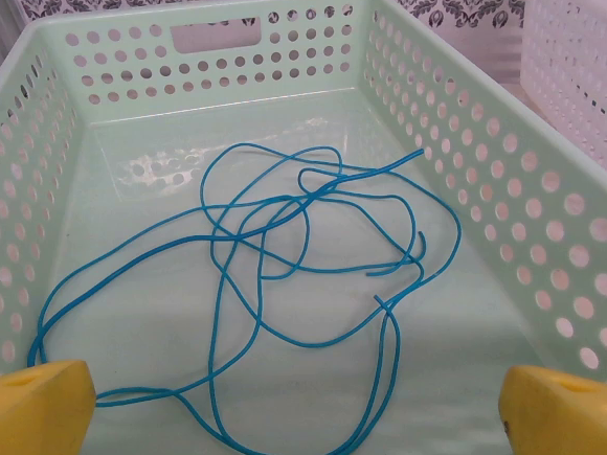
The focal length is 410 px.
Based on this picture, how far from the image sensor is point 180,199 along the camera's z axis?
26.9 centimetres

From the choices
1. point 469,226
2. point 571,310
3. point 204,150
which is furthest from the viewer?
point 204,150

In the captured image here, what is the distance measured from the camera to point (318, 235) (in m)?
0.244

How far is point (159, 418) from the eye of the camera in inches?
6.69

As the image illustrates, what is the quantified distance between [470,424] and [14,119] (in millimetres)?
267

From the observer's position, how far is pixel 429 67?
261 mm

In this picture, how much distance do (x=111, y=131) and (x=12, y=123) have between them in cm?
11.3

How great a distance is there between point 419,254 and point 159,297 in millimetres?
143

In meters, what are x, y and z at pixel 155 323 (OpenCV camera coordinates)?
(-0.074, 0.048, 0.202)

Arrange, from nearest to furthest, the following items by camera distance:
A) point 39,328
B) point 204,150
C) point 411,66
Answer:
point 39,328
point 411,66
point 204,150

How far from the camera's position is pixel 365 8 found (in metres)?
0.309

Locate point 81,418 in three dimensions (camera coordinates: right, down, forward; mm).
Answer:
(-50, 43, 89)

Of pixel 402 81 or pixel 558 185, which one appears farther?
pixel 402 81

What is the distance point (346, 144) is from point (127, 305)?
18.9 cm

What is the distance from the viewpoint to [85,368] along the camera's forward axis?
0.091 metres

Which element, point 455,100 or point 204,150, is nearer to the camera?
point 455,100

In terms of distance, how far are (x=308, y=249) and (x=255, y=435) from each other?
4.09 inches

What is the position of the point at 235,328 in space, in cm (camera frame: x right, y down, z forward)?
(-3.3, 5.0, 20.0)

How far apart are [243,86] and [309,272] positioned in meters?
0.180

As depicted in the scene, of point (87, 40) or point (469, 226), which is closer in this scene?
point (469, 226)

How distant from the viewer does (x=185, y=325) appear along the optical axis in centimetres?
20.1

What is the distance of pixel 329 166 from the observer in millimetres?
291

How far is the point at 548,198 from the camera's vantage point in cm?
17.2
